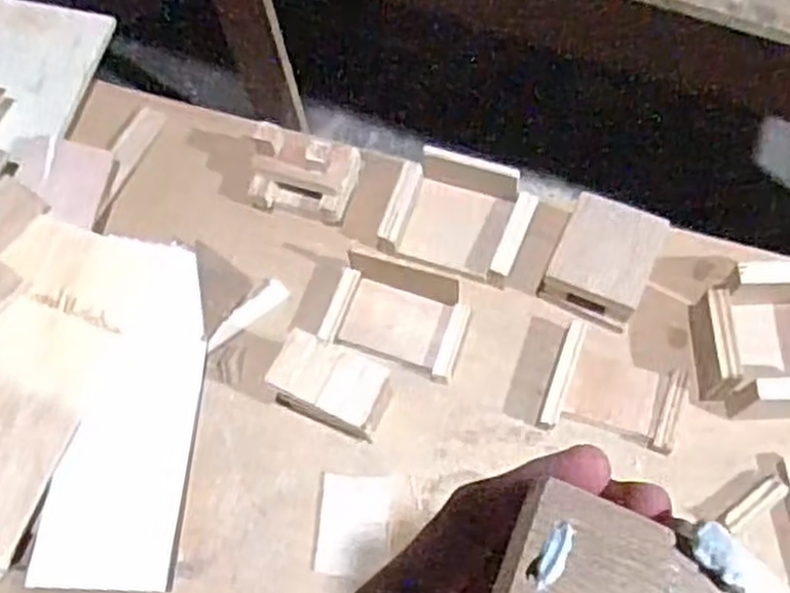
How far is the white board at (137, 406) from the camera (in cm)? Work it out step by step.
Edge pixels: (152, 243), (94, 591)
Physical size ≈ 29.9 cm
Size in the image = sqrt((152 - 94)^2 + (591 - 243)^2) = 353 px
Focal length ≈ 810 px
Depth = focal length * physical size / size in the image = 810 * 29.9 / 353 = 68.6 cm
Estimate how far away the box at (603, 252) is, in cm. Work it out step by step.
Edge pixels: (627, 205), (582, 312)
Physical size ≈ 10.3 cm
Size in the image = sqrt((627 - 582)^2 + (312 - 205)^2) = 116 px
Depth = focal length * physical size / size in the image = 810 * 10.3 / 116 = 71.9 cm
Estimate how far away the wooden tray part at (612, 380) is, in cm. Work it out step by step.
Edge pixels: (550, 373), (683, 407)
Physical size ≈ 11.9 cm
Size in the image = sqrt((683 - 550)^2 + (407 - 373)^2) = 137 px
Depth = focal length * physical size / size in the image = 810 * 11.9 / 137 = 70.4 cm
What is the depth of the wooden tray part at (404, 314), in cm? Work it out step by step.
Edge pixels: (335, 288), (465, 335)
Physical size ≈ 12.1 cm
Size in the image = sqrt((465 - 335)^2 + (335 - 288)^2) = 138 px
Depth = focal length * physical size / size in the image = 810 * 12.1 / 138 = 71.0 cm
